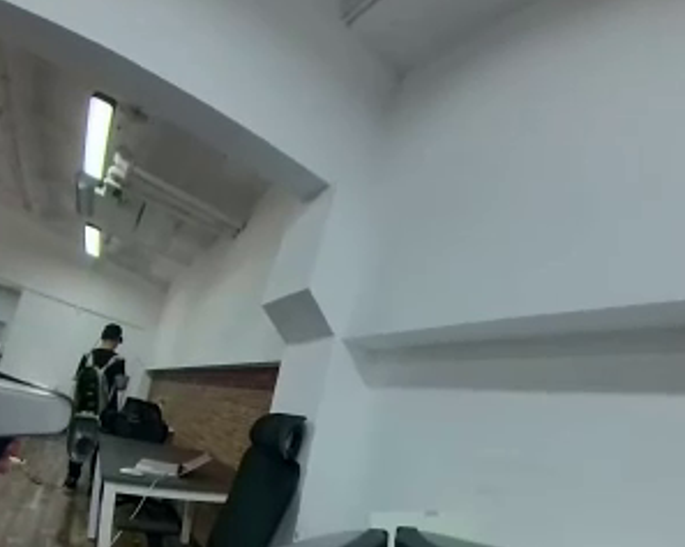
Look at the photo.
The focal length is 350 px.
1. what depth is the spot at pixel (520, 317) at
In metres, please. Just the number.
0.766
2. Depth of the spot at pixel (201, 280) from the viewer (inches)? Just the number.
163.1
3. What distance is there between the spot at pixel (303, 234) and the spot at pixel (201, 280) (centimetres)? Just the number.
296.5
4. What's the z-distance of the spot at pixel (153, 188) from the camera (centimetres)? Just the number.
345.8
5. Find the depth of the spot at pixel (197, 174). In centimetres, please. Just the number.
349.6
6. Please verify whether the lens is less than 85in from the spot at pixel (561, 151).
yes
